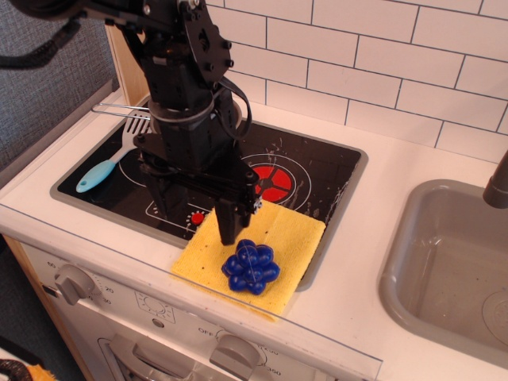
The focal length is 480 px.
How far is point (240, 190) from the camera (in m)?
0.316
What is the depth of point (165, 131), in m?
0.305
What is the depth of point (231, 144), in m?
0.332
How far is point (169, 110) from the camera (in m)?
0.288
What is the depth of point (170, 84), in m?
0.274
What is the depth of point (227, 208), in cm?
31.7
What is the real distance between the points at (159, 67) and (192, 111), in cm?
3.2
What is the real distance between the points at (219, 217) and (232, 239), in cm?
2.3
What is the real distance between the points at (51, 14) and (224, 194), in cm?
16.4
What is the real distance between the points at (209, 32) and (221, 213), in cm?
11.8
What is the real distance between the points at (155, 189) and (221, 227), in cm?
5.8
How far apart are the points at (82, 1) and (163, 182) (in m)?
0.189
